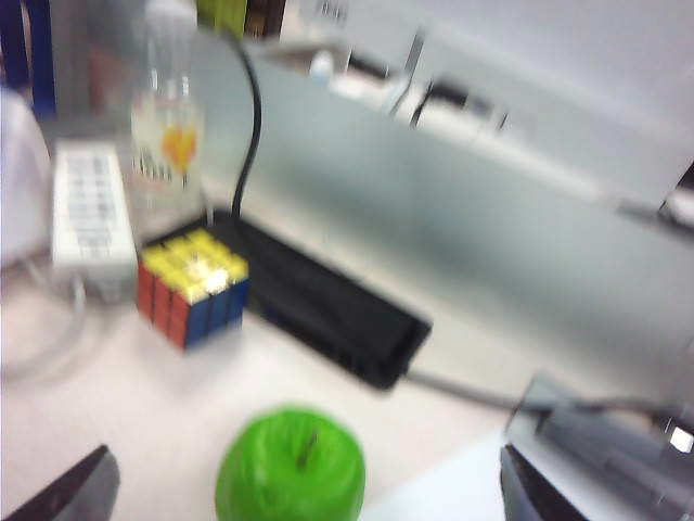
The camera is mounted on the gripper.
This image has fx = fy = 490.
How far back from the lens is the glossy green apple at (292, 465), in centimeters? about 24.8 centimeters
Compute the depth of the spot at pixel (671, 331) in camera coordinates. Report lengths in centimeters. about 40.0 centimeters
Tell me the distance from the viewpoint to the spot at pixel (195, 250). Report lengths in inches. about 14.9 inches
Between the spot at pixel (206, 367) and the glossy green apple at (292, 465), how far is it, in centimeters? about 14.1 centimeters
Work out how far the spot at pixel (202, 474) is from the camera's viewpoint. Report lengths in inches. about 11.8 inches
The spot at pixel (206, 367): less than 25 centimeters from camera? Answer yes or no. no
